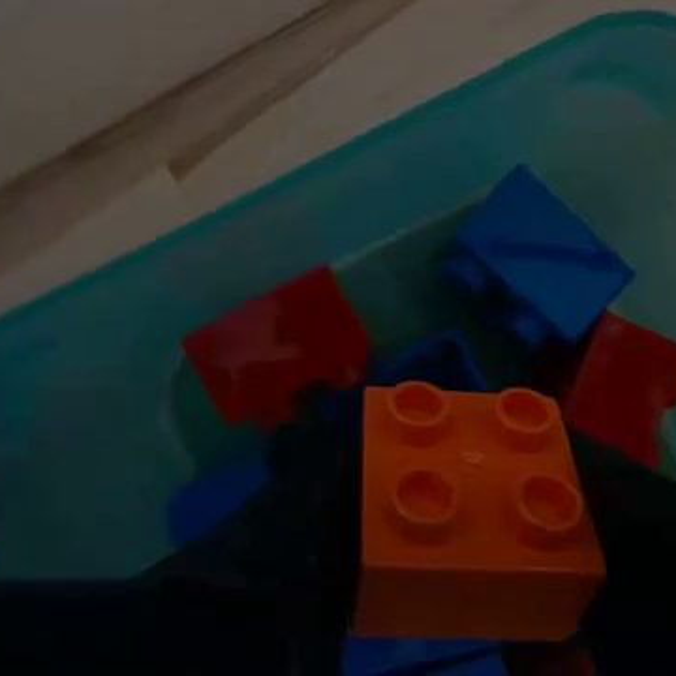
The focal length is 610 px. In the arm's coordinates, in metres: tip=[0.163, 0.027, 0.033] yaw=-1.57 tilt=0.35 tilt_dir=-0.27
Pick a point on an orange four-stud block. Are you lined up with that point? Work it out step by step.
Orange four-stud block: pixel (476, 492)
Where the gripper would land: (456, 449)
Error right in the image ≈ -0.002 m
Error up in the image ≈ 0.000 m
Image right, in the arm's axes = (cos(yaw), sin(yaw)) = (cos(-1.57), sin(-1.57)) = (0.001, -1.000)
Image up, in the arm's axes = (-sin(yaw), cos(yaw)) = (1.000, 0.001)
Move = error right * image right + error up * image up = -0.002 * (0.001, -1.000) + 0.000 * (1.000, 0.001) = (0.000, 0.002) m
Goal = tip + move = (0.163, 0.027) + (0.000, 0.002) = (0.163, 0.029) m
Distance to move = sqrt(0.000^2 + 0.002^2) = 0.002 m
Lined up (within 0.02 m)? 0.002 < 0.02, so yes
